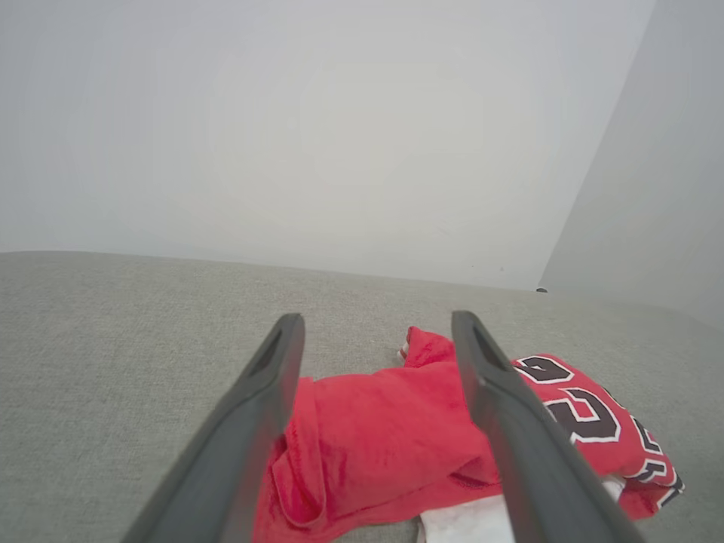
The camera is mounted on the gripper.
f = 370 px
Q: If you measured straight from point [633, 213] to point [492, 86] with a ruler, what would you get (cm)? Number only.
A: 42.9
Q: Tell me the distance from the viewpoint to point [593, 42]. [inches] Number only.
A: 22.2
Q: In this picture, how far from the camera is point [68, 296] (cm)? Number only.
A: 35.1
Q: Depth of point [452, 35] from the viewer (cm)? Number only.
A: 53.8
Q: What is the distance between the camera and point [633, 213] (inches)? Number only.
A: 28.9
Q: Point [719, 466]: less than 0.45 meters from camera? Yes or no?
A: yes
